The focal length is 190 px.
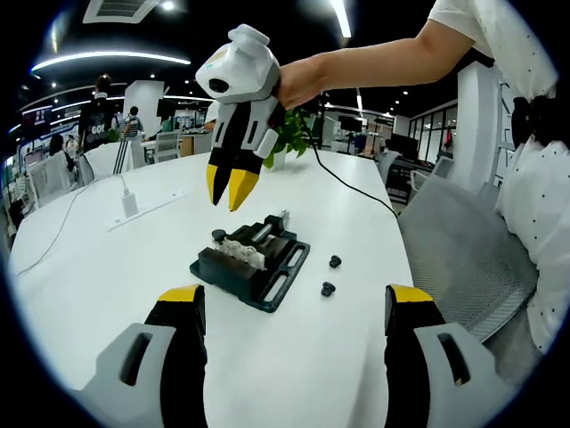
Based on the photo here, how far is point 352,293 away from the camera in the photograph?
227 millimetres

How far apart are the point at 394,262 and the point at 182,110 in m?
7.030

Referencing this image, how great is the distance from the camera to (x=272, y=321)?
18.1 centimetres

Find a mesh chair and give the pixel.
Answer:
[463, 259]

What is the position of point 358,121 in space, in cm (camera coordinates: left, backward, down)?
(-162.4, -404.8, -209.6)

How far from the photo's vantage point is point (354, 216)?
0.468m

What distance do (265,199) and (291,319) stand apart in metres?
0.368

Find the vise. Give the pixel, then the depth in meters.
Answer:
[255,262], 0.214 meters

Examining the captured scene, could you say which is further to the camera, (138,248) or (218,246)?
(138,248)

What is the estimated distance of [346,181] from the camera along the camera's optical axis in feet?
2.579

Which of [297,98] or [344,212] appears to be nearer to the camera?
[297,98]

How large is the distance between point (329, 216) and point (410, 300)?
0.377m

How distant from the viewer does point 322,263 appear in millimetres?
287

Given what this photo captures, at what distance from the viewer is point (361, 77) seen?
19.1 centimetres

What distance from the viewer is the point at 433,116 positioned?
400.3cm

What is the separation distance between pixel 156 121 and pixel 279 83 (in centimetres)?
632.3

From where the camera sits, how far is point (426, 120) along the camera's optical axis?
4.455 metres

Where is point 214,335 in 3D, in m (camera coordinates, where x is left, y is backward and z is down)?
(0.080, -0.150, 0.133)

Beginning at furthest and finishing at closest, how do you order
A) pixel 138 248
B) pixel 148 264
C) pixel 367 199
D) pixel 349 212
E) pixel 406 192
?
pixel 406 192 > pixel 367 199 > pixel 349 212 > pixel 138 248 > pixel 148 264
